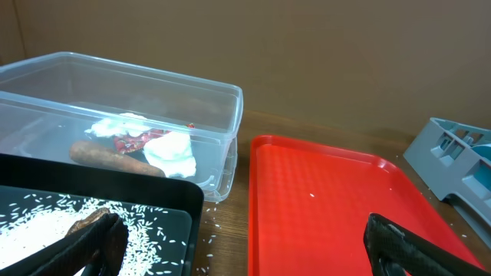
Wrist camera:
To reach the black tray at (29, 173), the hand has to go left.
The forward distance from the fingertips along the gripper's pointing direction to the black tray is 0.165 meters.
